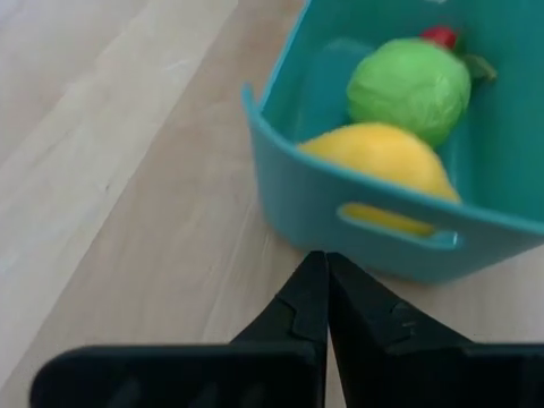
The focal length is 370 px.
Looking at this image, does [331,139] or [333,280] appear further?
[331,139]

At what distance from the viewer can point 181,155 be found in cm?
15.6

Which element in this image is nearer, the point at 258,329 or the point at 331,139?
the point at 258,329

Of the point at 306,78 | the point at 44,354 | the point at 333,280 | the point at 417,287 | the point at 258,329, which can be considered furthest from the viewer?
the point at 306,78

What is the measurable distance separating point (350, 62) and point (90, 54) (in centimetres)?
13.1

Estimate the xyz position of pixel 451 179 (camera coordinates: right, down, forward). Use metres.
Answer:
(0.081, -0.011, 0.159)

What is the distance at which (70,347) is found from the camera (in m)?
0.11

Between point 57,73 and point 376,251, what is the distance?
0.539 feet

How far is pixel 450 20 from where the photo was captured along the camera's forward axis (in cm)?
17.8

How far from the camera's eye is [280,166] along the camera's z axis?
9.4 centimetres

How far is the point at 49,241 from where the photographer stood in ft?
0.42

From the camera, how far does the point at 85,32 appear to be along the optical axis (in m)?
0.20

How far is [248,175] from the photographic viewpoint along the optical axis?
0.504 feet

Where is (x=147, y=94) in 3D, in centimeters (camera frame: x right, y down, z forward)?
(-5.7, -5.1, 17.4)

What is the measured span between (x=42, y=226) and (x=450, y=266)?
0.454 ft

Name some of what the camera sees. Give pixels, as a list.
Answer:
- yellow lemon [384, 170]

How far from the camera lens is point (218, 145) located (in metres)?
0.16

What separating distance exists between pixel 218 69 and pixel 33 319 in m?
0.14
